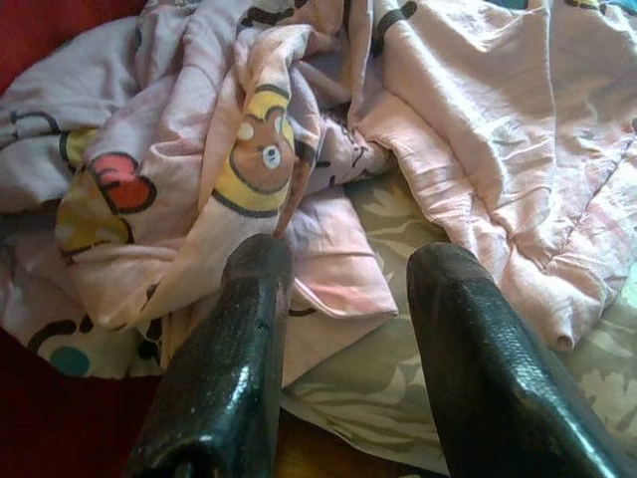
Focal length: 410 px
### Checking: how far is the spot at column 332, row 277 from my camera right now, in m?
About 0.260 m

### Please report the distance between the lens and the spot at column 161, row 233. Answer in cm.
About 22.2 cm

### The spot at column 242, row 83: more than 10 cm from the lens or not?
Yes

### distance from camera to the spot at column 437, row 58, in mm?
About 301 mm

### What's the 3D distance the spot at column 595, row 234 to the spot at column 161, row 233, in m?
About 0.278 m

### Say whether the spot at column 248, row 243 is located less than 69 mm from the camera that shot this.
No

